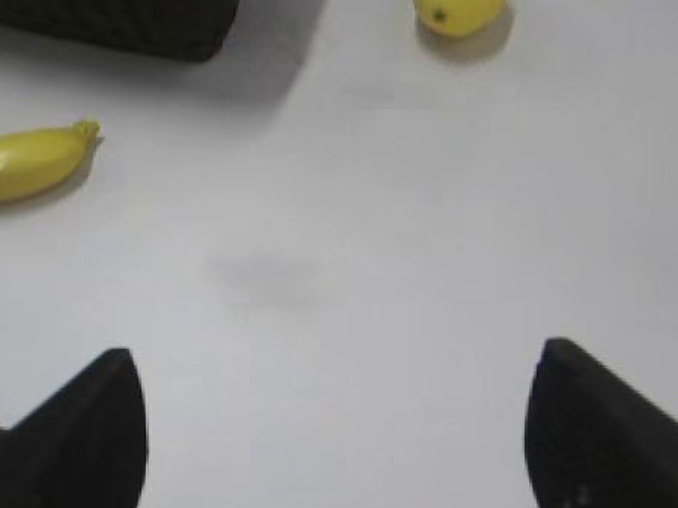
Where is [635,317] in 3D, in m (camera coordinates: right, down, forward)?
(0.144, 0.031, 0.359)

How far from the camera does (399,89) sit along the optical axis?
42.1 centimetres

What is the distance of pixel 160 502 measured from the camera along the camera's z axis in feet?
1.018

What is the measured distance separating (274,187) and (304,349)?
92 millimetres

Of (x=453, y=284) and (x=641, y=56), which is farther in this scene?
(x=641, y=56)

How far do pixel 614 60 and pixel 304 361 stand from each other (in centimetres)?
26.3

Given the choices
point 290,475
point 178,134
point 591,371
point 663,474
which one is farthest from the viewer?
point 178,134

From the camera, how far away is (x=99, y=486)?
0.323 ft

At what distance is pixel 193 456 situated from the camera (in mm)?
320

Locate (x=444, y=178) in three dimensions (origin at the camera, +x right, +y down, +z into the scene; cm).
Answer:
(5.6, -4.1, 39.3)

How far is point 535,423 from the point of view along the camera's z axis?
119mm

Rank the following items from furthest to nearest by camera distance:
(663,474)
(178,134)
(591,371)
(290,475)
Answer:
(178,134)
(290,475)
(591,371)
(663,474)

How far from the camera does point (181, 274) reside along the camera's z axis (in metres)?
0.360

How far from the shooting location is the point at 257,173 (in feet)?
1.281

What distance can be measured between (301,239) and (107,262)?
0.312ft

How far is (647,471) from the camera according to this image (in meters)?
0.084

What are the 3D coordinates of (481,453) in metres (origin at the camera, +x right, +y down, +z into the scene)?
(0.063, 0.088, 0.324)

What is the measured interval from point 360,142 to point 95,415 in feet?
1.050

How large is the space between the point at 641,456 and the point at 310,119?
1.117 feet

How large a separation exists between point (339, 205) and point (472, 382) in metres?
0.113

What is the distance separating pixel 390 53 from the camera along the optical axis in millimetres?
433

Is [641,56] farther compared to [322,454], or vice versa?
[641,56]
